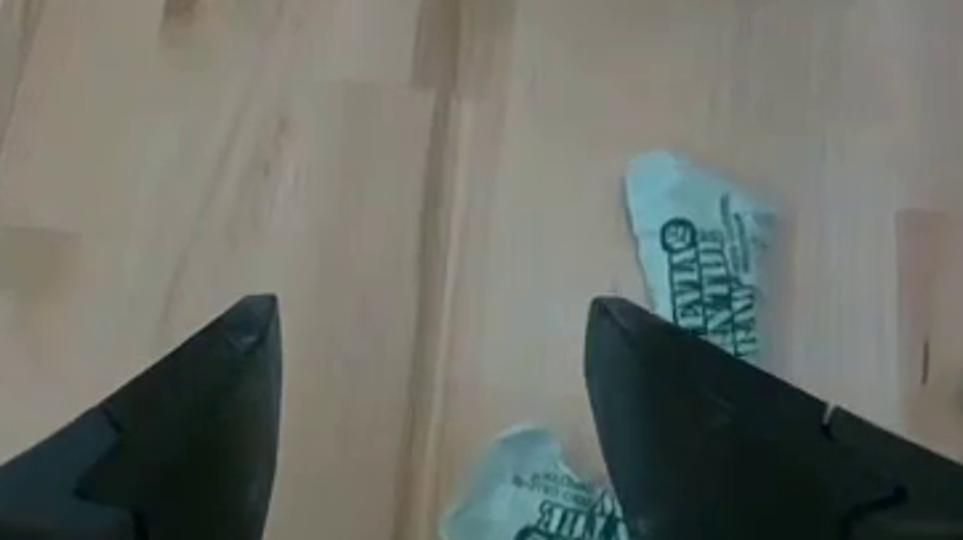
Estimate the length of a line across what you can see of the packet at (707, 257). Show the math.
Actual span ~ 2.5 cm
Edges: (640, 251), (762, 262)
Span in the image = sqrt((762 - 640)**2 + (262 - 251)**2) = 122 px
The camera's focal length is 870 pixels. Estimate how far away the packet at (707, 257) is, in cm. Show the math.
Distance = focal length * actual span / span in the image = 870 * 2.5 / 122 = 17.8 cm
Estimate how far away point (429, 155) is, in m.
0.200
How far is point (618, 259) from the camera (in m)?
0.189
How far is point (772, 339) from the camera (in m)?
0.181
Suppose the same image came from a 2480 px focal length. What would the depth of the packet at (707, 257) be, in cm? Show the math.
Distance = focal length * actual span / span in the image = 2480 * 2.5 / 122 = 50.8 cm
